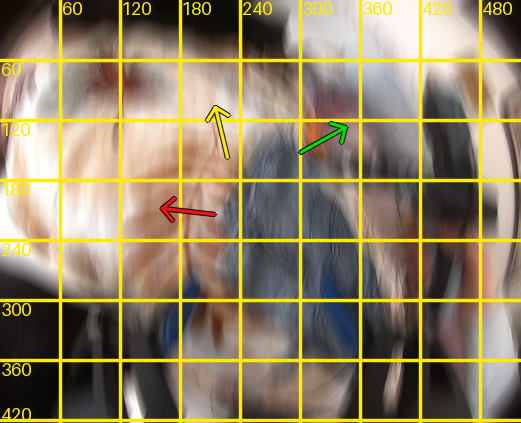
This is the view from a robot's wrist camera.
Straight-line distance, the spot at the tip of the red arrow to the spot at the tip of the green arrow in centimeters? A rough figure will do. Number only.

73

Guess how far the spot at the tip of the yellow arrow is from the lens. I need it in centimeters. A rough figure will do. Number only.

19

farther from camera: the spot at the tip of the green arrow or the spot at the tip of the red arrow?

spot at the tip of the green arrow

